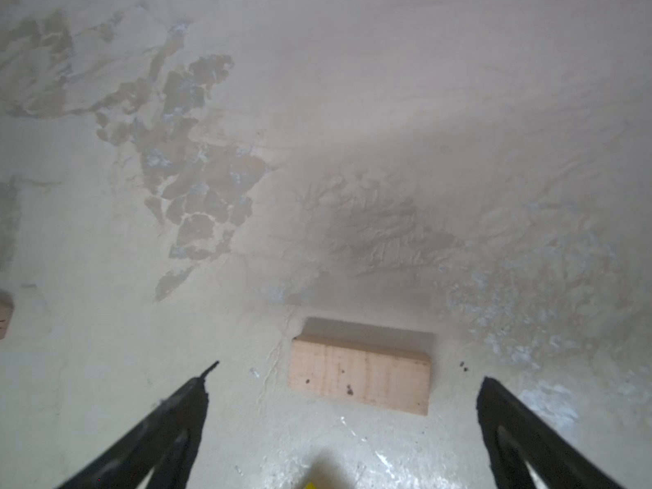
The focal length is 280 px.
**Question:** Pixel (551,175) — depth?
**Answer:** 14.3 centimetres

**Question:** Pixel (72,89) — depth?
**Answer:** 25.3 centimetres

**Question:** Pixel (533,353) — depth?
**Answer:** 13.7 centimetres

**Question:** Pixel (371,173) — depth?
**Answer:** 17.1 centimetres

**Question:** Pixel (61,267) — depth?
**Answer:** 23.1 centimetres

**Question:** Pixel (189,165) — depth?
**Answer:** 20.9 centimetres

